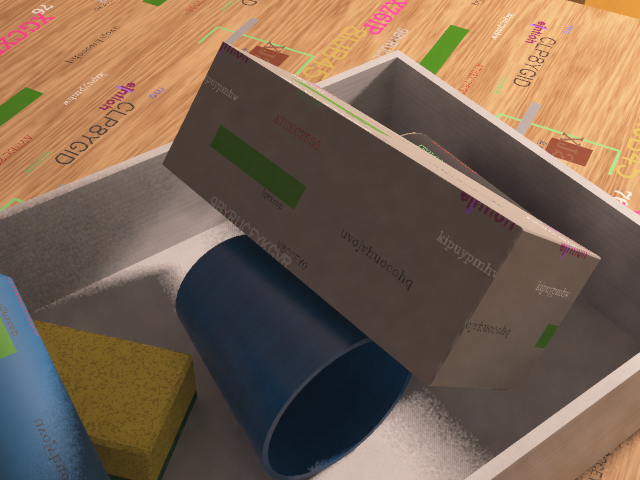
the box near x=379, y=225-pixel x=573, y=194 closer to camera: the box near x=379, y=225
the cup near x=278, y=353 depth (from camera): 0.380 m
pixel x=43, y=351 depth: 0.363 m
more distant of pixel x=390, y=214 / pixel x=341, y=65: pixel x=341, y=65
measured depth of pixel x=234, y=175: 0.431 m
